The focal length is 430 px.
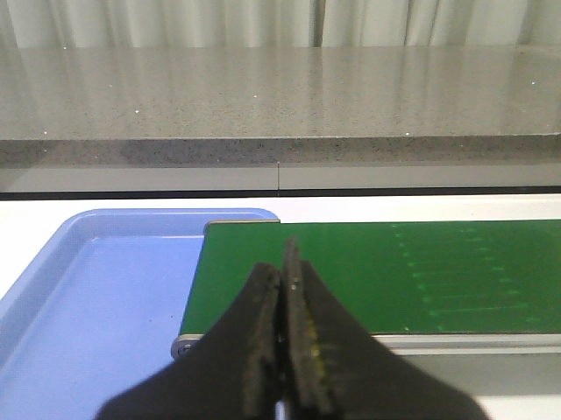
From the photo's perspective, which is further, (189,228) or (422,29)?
(422,29)

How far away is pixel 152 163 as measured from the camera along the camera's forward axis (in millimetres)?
602

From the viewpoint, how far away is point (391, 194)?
625mm

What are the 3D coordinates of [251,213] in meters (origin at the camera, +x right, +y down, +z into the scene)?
(-0.038, 0.029, 0.537)

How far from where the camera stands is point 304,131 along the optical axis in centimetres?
59.8

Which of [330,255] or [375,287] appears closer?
[375,287]

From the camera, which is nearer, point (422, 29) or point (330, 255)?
point (330, 255)

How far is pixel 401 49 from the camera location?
103.0cm

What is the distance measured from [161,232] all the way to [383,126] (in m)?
0.33

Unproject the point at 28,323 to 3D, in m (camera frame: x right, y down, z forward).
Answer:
(-0.240, 0.126, 0.412)

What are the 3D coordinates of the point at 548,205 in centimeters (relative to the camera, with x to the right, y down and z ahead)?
(36.2, 2.0, 58.8)

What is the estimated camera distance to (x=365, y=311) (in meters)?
0.34

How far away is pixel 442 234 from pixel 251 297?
1.224ft

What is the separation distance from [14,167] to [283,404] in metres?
0.64

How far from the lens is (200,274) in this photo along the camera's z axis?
382mm

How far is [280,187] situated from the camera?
62.7 centimetres

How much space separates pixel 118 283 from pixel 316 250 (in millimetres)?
221

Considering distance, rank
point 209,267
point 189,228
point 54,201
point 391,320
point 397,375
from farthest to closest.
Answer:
point 54,201, point 189,228, point 209,267, point 391,320, point 397,375

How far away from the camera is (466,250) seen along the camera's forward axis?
0.40 m

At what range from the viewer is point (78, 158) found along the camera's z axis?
59.7cm

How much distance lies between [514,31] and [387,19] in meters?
0.32

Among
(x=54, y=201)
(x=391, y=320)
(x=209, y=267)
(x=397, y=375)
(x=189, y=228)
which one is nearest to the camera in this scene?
(x=397, y=375)

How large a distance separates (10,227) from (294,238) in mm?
390
